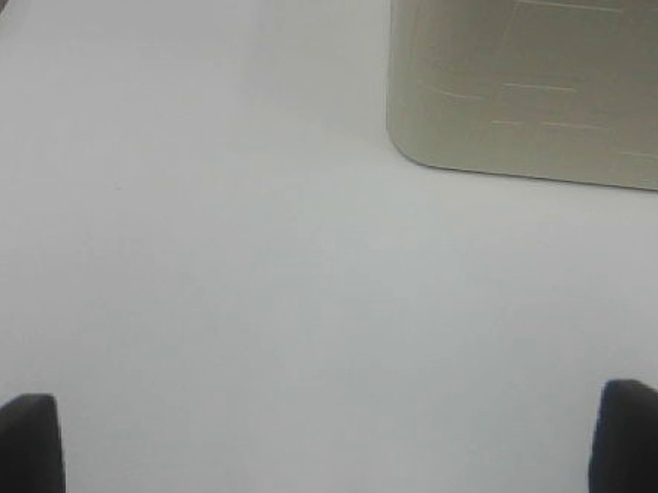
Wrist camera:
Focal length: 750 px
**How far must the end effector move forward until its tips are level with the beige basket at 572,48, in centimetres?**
24.2 cm.

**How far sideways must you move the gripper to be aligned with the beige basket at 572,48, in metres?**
Right: 0.117 m.

